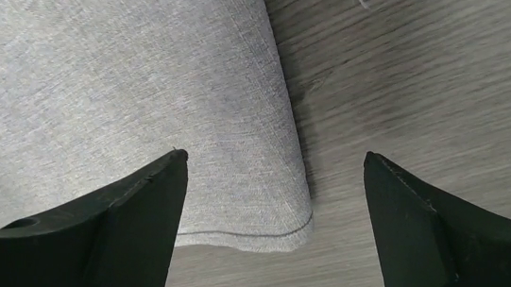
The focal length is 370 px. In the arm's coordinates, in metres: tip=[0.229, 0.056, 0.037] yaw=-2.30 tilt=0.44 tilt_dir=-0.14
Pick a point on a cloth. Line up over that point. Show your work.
Cloth: pixel (127, 50)
Going straight down, the gripper lands at: (288, 131)
Error right in the picture ≈ -0.078 m
Error up in the picture ≈ 0.031 m
Picture right, in the arm's axes = (cos(yaw), sin(yaw)) = (cos(-2.30), sin(-2.30)) = (-0.666, -0.746)
Picture up, in the arm's axes = (-sin(yaw), cos(yaw)) = (0.746, -0.666)
Move = error right × picture right + error up × picture up = -0.078 × (-0.666, -0.746) + 0.031 × (0.746, -0.666) = (0.075, 0.038) m
New position = tip + move = (0.229, 0.056) + (0.075, 0.038) = (0.304, 0.094) m
Length of the move = √(0.075² + 0.038²) = 0.084 m
Already lined up (within 0.02 m)? 0.084 ≥ 0.02, so no
